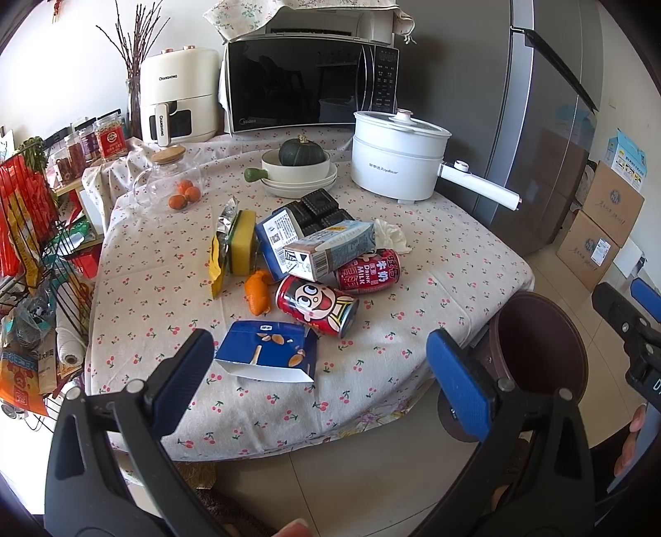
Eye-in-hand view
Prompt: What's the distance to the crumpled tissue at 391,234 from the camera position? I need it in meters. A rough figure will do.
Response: 0.40 meters.

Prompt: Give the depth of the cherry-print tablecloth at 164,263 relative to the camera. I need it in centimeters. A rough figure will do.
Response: Looks like 37 centimeters.

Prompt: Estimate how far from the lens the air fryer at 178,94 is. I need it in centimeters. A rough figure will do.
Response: I'd say 48 centimeters.

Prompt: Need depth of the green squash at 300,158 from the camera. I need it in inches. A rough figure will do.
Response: Depth: 19 inches.

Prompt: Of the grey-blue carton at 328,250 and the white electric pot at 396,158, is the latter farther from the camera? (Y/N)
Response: Y

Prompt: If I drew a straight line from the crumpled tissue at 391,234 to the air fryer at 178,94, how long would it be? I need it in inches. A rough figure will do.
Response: The distance is about 25 inches.

